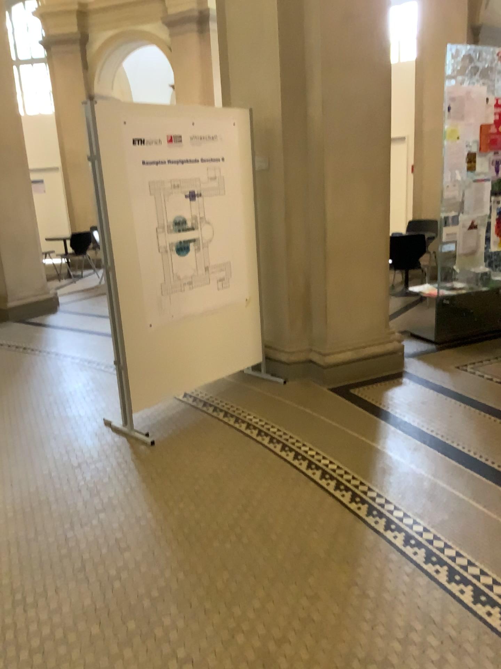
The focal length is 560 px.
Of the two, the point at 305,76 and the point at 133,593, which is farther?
the point at 305,76

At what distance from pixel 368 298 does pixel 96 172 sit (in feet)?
7.03

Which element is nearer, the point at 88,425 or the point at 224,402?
the point at 88,425

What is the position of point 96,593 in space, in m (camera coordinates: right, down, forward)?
(-0.59, 0.99, 2.13)

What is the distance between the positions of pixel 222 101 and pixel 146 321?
6.80 feet

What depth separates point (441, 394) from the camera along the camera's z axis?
12.5 ft

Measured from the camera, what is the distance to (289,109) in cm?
382

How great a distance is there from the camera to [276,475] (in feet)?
9.50

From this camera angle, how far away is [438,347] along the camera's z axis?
188 inches

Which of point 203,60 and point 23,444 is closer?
point 23,444

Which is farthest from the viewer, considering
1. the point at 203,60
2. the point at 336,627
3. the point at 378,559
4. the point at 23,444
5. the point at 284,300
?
the point at 203,60

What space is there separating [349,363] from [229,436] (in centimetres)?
124

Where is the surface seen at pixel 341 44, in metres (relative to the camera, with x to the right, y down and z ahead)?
(0.59, -1.87, 3.63)

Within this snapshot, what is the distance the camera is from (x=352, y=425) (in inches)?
135

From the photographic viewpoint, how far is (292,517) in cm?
253

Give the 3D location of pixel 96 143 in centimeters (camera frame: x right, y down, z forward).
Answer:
(-85, -103, 305)

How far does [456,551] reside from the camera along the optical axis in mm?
2234

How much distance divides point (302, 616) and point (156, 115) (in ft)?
8.87

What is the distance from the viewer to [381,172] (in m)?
4.02

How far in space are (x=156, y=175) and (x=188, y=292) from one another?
0.76 metres

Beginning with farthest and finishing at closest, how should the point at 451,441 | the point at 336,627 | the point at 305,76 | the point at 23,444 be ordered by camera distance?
the point at 305,76 > the point at 23,444 > the point at 451,441 > the point at 336,627

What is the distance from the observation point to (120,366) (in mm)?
3398

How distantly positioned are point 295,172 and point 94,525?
8.61ft
